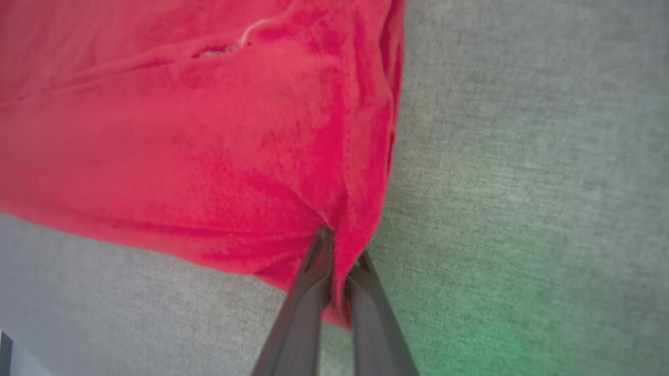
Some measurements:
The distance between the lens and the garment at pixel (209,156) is 10.6 centimeters.
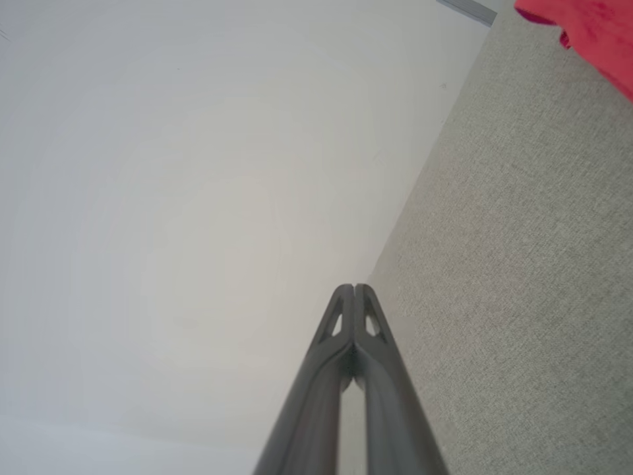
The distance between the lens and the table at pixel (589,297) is 13.7 centimeters.
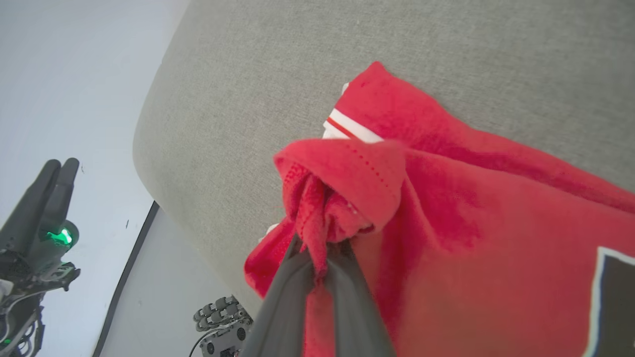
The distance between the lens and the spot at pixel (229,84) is 29.5 centimeters.
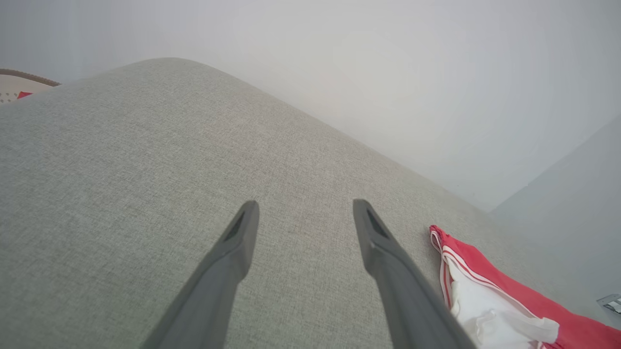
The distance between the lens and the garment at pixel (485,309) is 24.3 centimeters.
